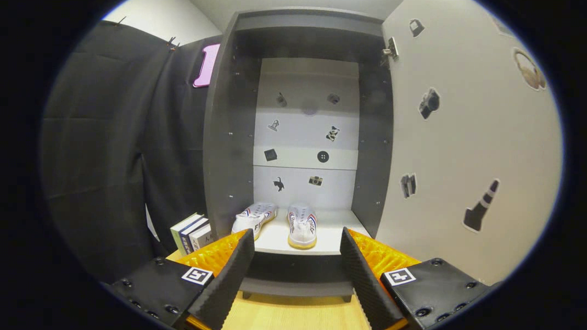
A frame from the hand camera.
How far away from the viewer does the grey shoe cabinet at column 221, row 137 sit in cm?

About 33.8 cm

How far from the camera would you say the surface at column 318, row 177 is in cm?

About 59.3 cm

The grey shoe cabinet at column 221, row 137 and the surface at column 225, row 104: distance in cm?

About 8.1 cm

